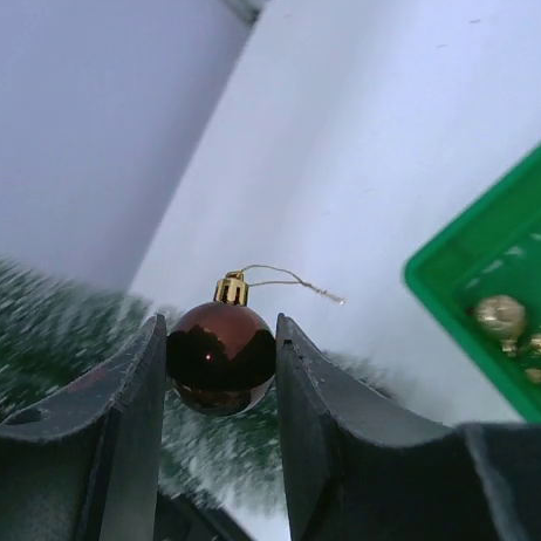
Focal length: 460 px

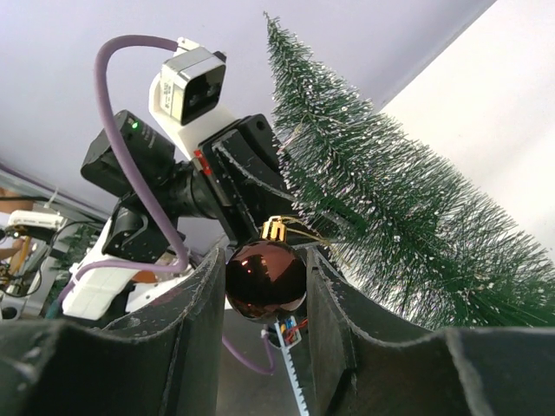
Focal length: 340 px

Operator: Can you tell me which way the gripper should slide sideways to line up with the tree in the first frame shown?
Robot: Left
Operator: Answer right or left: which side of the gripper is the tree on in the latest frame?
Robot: Right
